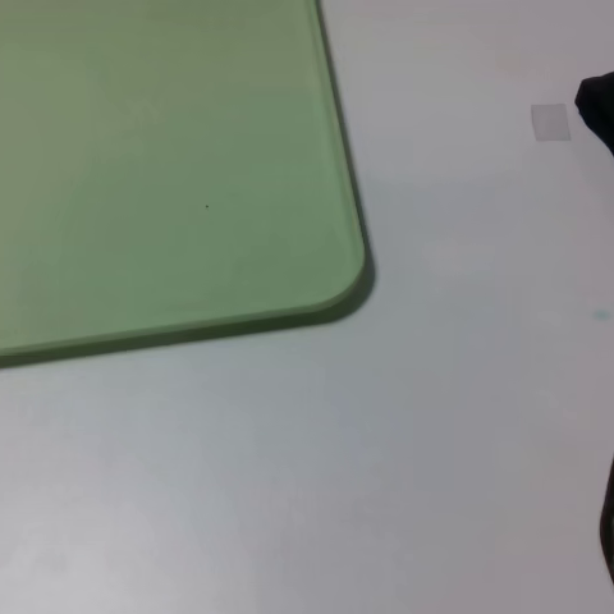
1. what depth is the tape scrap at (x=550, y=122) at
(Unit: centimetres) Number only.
46.7
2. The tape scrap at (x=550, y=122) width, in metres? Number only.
0.020
